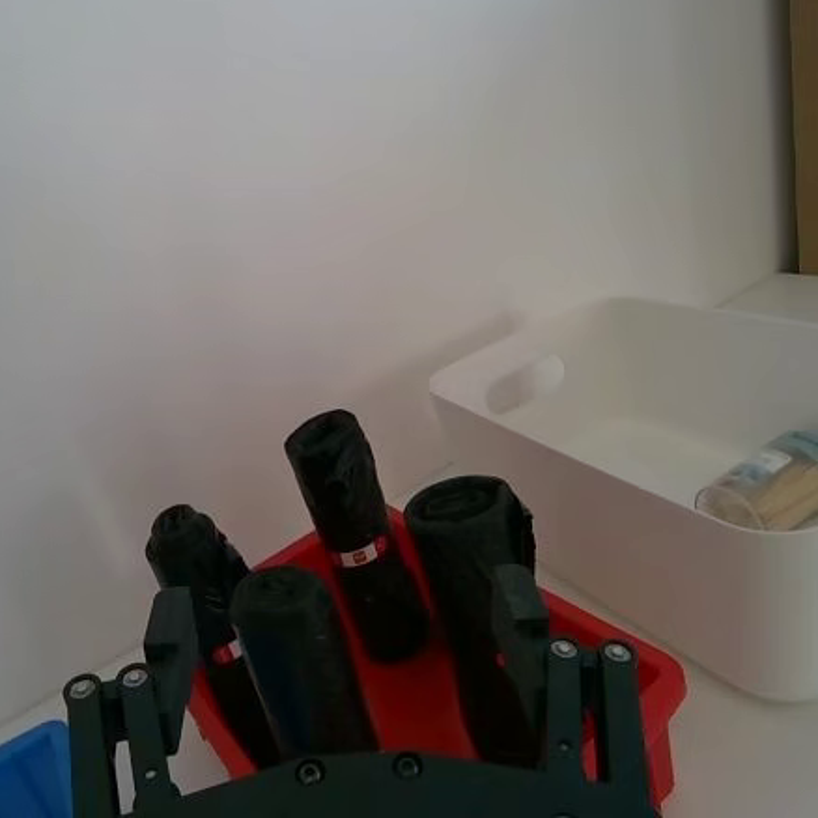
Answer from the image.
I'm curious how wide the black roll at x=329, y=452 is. Somewhere near 3.9 cm.
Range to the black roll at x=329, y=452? Depth: 39.6 cm.
